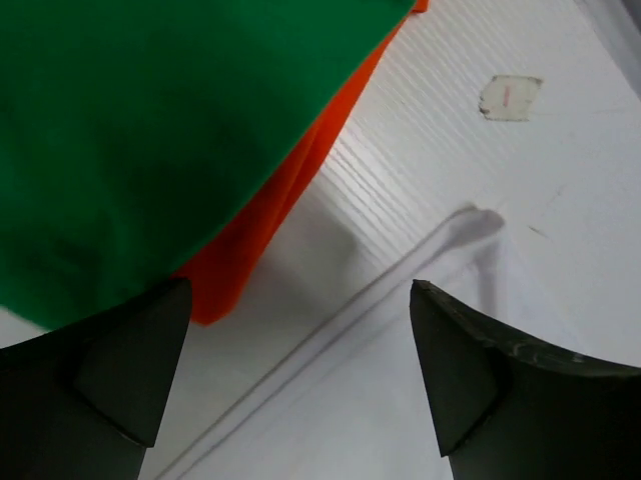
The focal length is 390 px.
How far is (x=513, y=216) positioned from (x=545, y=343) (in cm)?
13.3

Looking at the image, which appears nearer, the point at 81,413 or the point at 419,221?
the point at 81,413

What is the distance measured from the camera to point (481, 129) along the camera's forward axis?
0.19m

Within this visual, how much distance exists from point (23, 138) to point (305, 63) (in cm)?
8.4

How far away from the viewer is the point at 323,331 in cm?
20.1

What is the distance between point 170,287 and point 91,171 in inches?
1.71

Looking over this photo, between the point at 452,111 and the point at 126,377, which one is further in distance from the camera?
the point at 452,111

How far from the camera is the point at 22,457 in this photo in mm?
69

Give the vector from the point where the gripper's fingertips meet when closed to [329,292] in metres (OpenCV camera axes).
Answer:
(0.013, 0.008, 0.047)

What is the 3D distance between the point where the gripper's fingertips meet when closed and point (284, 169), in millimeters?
45

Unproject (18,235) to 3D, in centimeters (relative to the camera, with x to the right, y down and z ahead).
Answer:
(-9.3, -0.3, 12.2)

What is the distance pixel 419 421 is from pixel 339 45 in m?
0.20

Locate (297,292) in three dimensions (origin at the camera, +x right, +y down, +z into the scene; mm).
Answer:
(-7, 24, 194)

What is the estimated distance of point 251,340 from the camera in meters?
0.20

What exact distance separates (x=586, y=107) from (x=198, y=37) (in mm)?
188

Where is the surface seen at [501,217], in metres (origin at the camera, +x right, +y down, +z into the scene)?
(0.096, -0.013, 0.200)

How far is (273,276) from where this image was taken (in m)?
0.19

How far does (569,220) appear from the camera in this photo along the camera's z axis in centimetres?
20.6

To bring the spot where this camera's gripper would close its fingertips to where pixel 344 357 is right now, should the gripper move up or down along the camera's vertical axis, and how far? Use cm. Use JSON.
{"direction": "down", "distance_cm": 4.3}

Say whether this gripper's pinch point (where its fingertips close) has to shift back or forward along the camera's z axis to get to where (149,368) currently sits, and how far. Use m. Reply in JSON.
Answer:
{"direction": "back", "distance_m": 0.035}

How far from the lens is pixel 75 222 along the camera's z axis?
0.12 m

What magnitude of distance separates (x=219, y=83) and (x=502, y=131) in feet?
0.47

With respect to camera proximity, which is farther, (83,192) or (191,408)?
(191,408)

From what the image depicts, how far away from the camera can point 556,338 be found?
223 mm

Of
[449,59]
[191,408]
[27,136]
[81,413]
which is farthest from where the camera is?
[191,408]

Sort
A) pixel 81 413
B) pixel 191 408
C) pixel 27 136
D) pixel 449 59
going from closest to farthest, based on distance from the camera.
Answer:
pixel 81 413 < pixel 27 136 < pixel 449 59 < pixel 191 408

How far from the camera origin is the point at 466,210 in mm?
196
